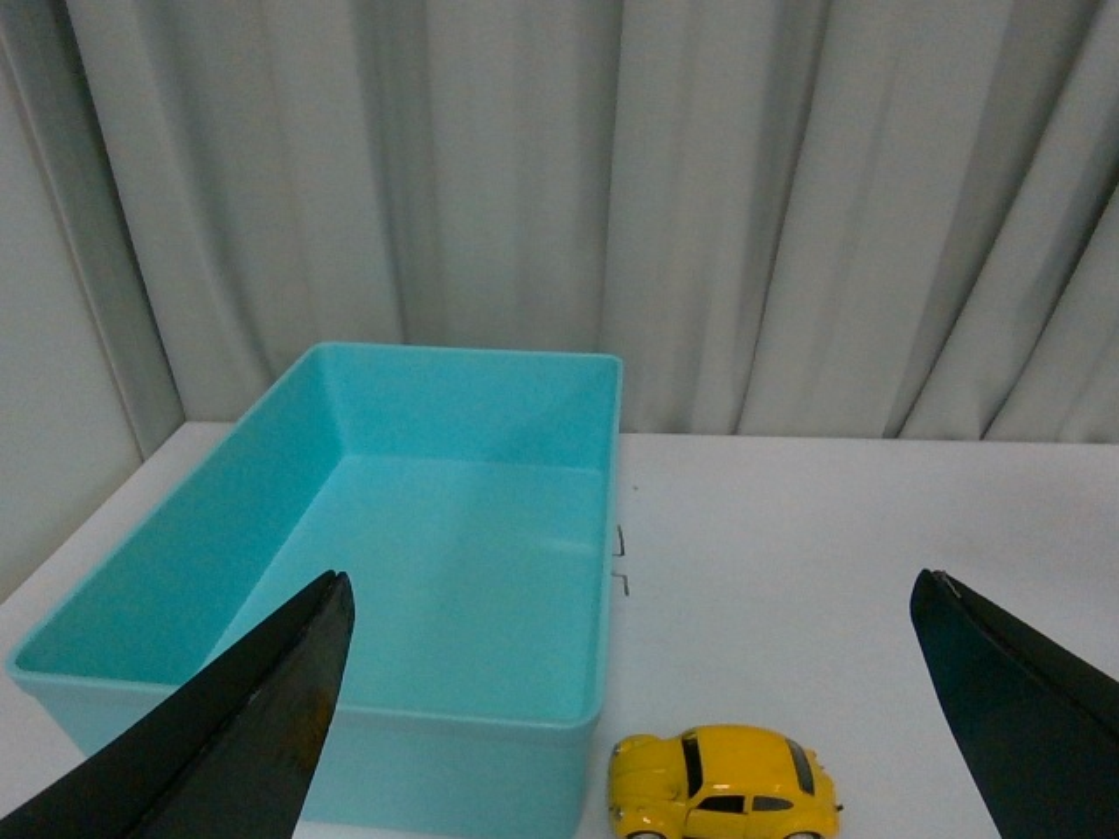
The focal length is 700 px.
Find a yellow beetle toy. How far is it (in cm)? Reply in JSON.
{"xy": [721, 783], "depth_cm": 30.0}
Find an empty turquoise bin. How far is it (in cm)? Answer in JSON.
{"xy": [229, 579], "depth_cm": 42.0}
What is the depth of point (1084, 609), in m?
0.46
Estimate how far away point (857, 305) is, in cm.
53.6
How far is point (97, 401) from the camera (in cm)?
52.8
